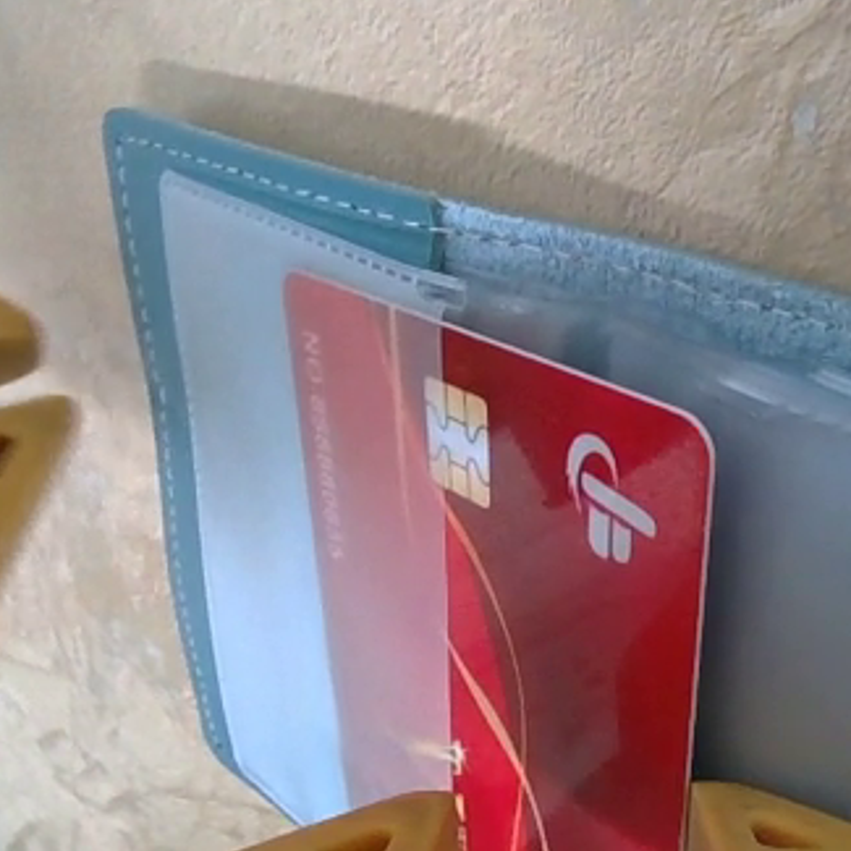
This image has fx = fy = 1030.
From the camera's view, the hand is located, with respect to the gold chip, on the right.
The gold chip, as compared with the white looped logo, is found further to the left in the image.
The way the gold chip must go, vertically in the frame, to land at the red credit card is down.
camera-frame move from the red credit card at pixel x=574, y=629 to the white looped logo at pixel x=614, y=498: 0.3 centimeters to the right, 1.2 centimeters up and 0.9 centimeters back
